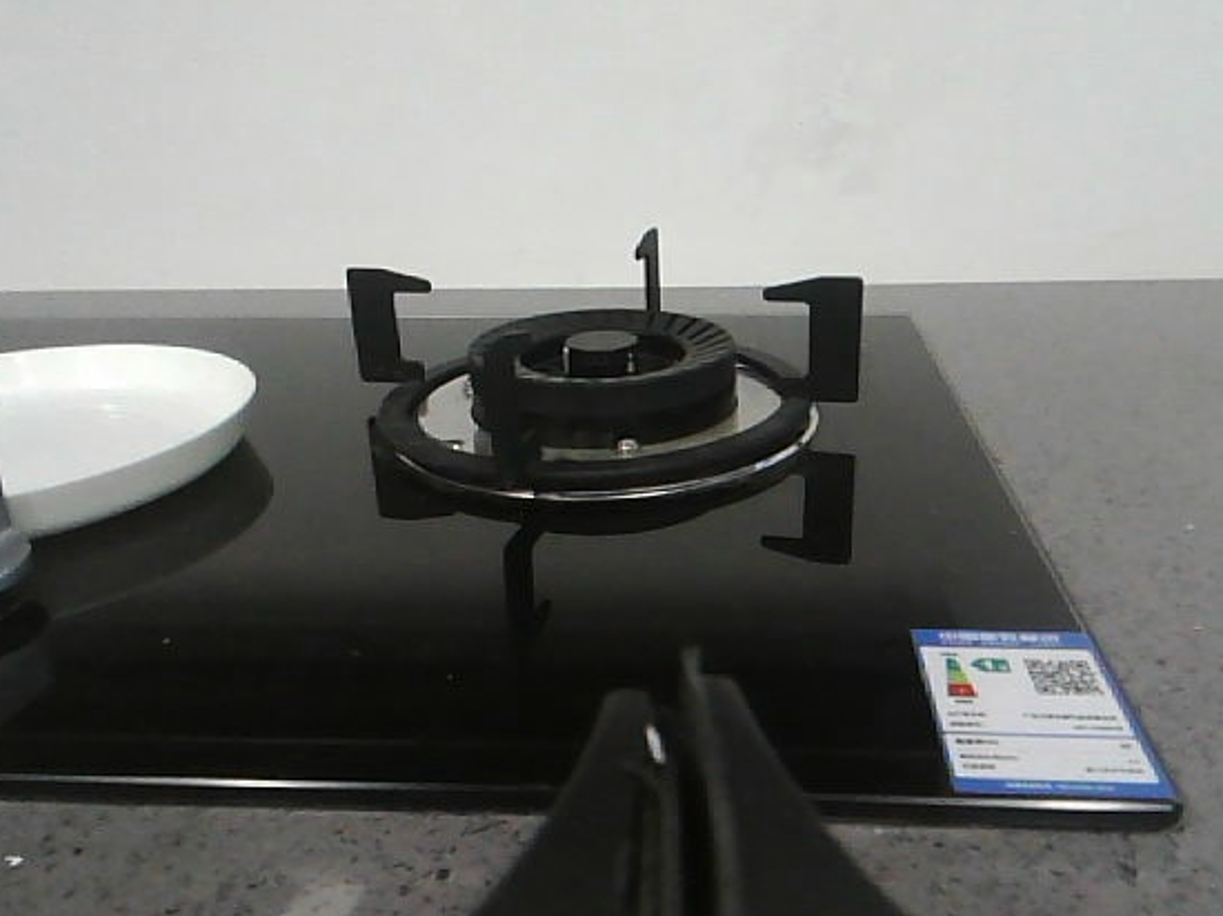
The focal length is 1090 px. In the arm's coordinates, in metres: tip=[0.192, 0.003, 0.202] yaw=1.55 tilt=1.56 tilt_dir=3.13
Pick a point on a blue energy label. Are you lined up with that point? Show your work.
Blue energy label: at (1037, 712)
Going straight down, the gripper lands: below the picture
Gap right in the picture ≈ 0.081 m
Gap up in the picture ≈ 0.125 m
Picture right, in the arm's axes = (cos(yaw), sin(yaw)) = (cos(1.55), sin(1.55)) = (0.021, 1.000)
Picture up, in the arm's axes = (-sin(yaw), cos(yaw)) = (-1.000, 0.021)
Move = gap right × picture right + gap up × picture up = 0.081 × (0.021, 1.000) + 0.125 × (-1.000, 0.021) = (-0.123, 0.084) m
New position = tip + move = (0.192, 0.003) + (-0.123, 0.084) = (0.069, 0.087) m
Length of the move = √((-0.123)² + 0.084²) = 0.149 m
Lined up (within 0.02 m)? 0.149 ≥ 0.02, so no
